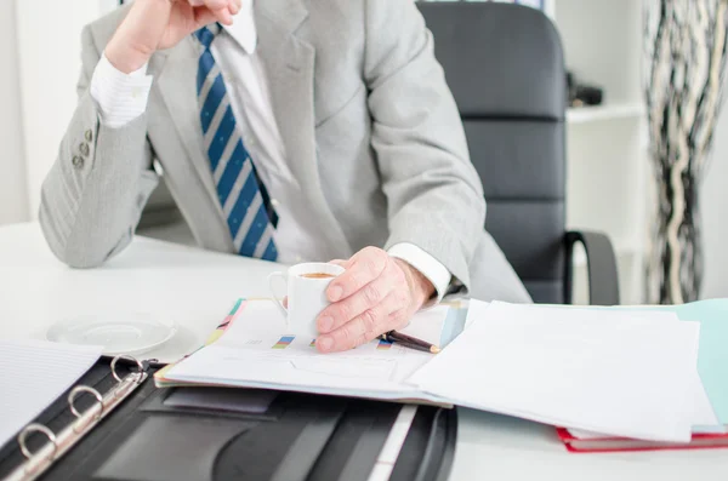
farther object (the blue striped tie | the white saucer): blue striped tie
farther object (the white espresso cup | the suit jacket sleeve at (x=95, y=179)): suit jacket sleeve
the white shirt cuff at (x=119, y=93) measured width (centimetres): 8
